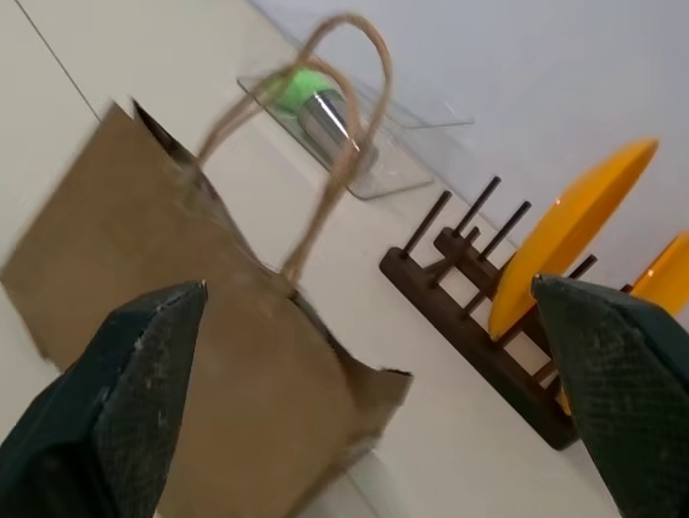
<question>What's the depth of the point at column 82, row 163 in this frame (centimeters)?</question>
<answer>Looks like 20.7 cm.</answer>
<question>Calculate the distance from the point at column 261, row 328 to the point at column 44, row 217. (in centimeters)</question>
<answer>I get 12.6 cm.</answer>
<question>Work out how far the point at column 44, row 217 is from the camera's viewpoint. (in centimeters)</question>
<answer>The point at column 44, row 217 sits about 21.7 cm away.</answer>
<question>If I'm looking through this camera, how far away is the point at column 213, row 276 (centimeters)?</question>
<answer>That's 18.5 cm.</answer>
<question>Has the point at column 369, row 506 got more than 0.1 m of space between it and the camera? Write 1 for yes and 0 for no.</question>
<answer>1</answer>
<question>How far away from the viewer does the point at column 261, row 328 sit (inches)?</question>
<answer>Depth: 7.0 in.</answer>
